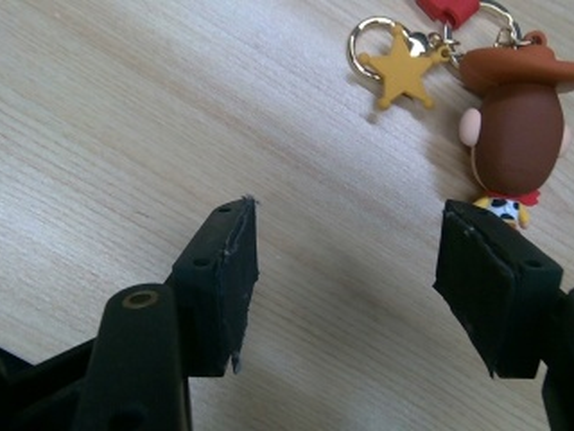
**Note to self: check how much farther the gold star at <402, 74> is from the camera than pixel <241, 227>. Measure in cm. Leave out the unit.**
3.6

**closer one? the cowboy keychain at <515, 126> / pixel <153, 340>**
pixel <153, 340>

**Let me know the depth of pixel <296, 173>. Measure in cm. Leave out the unit.**
12.9

**For this image, is pixel <273, 223> less than 30 centimetres away from the camera?**
yes

**Pixel <504, 94> is how far from the camera in cm? Leave out the unit.**
11.3

